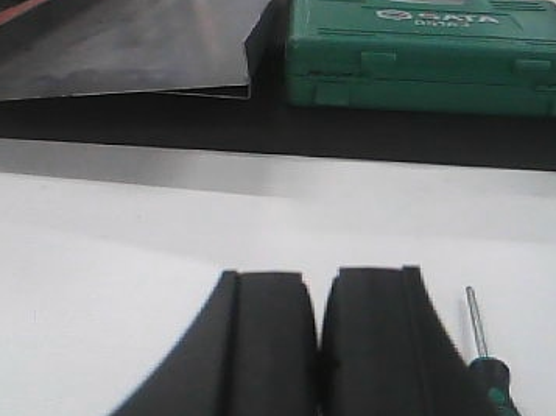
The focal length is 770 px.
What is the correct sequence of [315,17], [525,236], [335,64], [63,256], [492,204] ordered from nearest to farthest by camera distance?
[63,256] < [525,236] < [492,204] < [335,64] < [315,17]

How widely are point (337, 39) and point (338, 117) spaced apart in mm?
80

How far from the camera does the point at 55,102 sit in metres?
0.82

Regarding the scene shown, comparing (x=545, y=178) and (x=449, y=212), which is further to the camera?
(x=545, y=178)

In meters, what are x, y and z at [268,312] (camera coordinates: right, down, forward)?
(-0.001, 0.014, 0.106)

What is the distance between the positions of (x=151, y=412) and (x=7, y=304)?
0.47 meters

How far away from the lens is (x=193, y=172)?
729 millimetres

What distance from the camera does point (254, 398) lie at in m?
0.09

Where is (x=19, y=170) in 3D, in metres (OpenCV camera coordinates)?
(-0.235, -0.035, 0.717)

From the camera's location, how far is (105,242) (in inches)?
23.79

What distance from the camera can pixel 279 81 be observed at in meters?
0.81

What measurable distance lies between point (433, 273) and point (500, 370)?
0.484ft

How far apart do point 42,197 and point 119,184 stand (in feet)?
0.21

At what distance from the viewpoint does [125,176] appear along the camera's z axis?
28.05 inches

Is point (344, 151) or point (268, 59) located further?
point (268, 59)

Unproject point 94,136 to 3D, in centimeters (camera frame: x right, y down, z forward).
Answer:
(-18.5, -7.3, 78.5)

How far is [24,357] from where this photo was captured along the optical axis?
18.95 inches

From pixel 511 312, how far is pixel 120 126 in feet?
1.43

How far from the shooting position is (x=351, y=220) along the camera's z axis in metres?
0.65

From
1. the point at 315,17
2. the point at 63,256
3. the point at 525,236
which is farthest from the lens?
the point at 315,17

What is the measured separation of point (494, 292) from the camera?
560mm

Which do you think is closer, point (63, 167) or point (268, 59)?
point (63, 167)

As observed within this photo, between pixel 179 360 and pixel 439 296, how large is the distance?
47.7cm
